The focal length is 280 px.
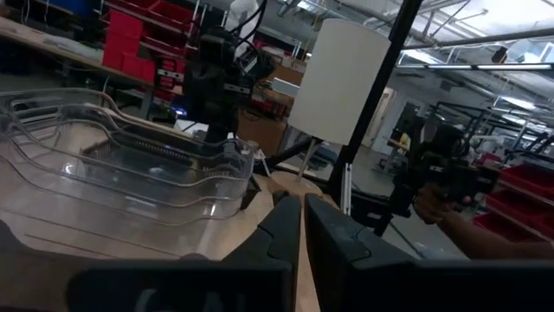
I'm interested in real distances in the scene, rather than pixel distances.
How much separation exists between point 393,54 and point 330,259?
2.434 feet

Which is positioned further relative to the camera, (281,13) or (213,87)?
(281,13)

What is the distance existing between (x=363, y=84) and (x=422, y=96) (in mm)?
5188

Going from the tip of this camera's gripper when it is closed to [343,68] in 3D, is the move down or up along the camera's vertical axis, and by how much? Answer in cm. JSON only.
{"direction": "up", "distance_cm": 22.3}

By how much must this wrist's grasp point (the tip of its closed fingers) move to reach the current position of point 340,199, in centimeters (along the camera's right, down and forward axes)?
(16.5, 9.8, 69.3)

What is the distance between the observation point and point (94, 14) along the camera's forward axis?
13.466 ft

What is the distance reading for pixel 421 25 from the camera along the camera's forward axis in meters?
4.876

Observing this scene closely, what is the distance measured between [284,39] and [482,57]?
3470mm

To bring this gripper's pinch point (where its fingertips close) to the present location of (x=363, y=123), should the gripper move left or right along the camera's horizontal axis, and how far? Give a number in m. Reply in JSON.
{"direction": "right", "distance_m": 0.216}

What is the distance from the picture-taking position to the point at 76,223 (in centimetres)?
35.5

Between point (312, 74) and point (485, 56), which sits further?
point (485, 56)

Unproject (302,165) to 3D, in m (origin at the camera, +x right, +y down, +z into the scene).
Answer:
(0.062, 0.019, 0.752)

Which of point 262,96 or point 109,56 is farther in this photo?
point 262,96

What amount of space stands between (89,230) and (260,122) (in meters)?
2.465

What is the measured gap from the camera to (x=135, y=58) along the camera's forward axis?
219.3 centimetres

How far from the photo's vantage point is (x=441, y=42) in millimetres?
4888

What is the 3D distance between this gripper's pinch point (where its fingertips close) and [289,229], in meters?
0.037

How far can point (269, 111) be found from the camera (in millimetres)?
2895

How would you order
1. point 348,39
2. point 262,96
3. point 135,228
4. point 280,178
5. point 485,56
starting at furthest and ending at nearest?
1. point 485,56
2. point 262,96
3. point 280,178
4. point 348,39
5. point 135,228

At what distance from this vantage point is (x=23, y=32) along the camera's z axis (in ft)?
7.547

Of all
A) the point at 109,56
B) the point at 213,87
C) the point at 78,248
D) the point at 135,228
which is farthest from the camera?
the point at 109,56

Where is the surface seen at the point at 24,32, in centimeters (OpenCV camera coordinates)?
(-211.8, -104.9, 231.2)

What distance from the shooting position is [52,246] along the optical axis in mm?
307

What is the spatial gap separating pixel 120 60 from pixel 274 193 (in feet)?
6.961

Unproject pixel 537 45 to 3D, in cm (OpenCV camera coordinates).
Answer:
(399.2, -175.1, 430.1)

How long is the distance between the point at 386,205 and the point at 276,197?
419 millimetres

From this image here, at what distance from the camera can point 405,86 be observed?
509.7 cm
